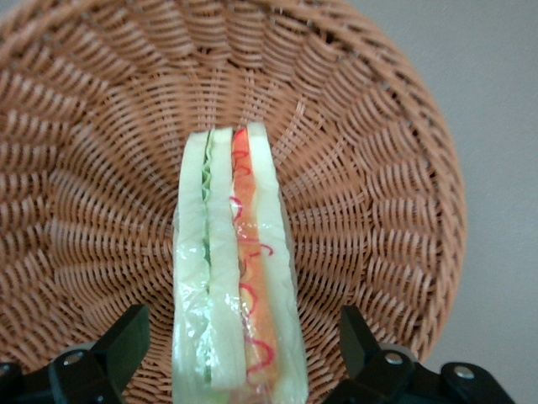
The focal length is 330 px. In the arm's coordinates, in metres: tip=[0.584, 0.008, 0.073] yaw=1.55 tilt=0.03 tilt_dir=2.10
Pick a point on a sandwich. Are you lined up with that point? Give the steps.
Sandwich: pixel (235, 278)
Spot straight below the gripper: (247, 311)
Offset right in the picture ≈ -0.003 m
Offset up in the picture ≈ 0.028 m
Picture right, in the arm's axes = (cos(yaw), sin(yaw)) = (cos(1.55), sin(1.55)) = (0.021, 1.000)
Picture up, in the arm's axes = (-sin(yaw), cos(yaw)) = (-1.000, 0.021)
Move = offset right * picture right + offset up * picture up = -0.003 * (0.021, 1.000) + 0.028 * (-1.000, 0.021) = (-0.028, -0.002) m
New position = tip + move = (0.584, 0.008) + (-0.028, -0.002) = (0.556, 0.006) m
Distance to move = sqrt((-0.028)^2 + (-0.002)^2) = 0.028 m
Lined up (within 0.02 m)? 0.028 >= 0.02, so no
